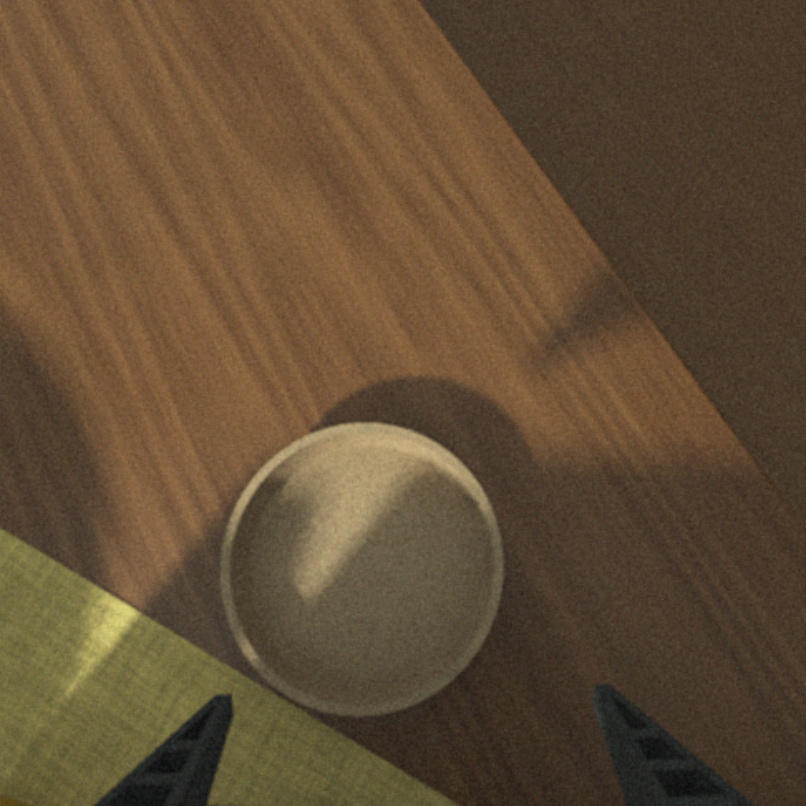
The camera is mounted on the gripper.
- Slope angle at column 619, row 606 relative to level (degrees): 0
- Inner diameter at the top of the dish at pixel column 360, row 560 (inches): 3.1
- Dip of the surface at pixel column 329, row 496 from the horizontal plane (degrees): 0
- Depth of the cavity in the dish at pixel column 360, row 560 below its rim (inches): 0.5
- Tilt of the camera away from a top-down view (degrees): 16
